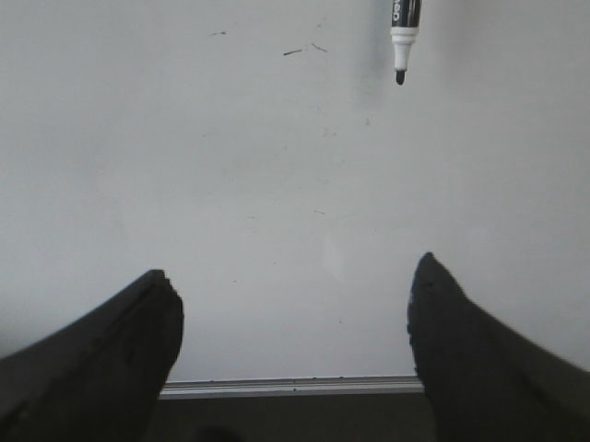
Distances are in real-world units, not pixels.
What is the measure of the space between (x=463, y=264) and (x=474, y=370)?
0.880ft

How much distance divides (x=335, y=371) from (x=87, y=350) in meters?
0.331

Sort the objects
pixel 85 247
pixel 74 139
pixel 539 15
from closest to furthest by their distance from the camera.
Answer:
pixel 539 15 < pixel 74 139 < pixel 85 247

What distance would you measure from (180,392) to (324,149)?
0.240m

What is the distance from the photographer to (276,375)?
1.245ft

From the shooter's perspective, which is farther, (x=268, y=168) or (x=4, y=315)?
(x=4, y=315)

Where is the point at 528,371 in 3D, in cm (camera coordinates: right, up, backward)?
(3.7, -2.7, -7.2)

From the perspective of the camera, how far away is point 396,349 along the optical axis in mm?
371

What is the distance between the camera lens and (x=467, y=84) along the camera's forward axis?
0.918ft

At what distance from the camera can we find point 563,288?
34.7 centimetres

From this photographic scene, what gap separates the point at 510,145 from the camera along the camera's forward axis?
0.297m

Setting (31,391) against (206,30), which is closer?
(31,391)

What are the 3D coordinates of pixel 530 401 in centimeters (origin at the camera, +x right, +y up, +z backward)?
(3.5, -3.0, -6.9)

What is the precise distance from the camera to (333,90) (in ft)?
0.918

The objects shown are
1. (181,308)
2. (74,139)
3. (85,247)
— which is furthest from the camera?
(85,247)

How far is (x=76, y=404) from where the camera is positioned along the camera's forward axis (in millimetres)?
72

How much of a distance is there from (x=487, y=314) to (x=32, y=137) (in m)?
0.292

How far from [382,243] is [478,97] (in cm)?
11.7

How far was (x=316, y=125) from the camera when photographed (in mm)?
289

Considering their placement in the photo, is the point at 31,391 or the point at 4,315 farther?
the point at 4,315

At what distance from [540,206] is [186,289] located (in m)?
0.260

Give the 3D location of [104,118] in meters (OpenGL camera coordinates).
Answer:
(-0.120, 0.052, -0.285)

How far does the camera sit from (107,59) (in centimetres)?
27.0
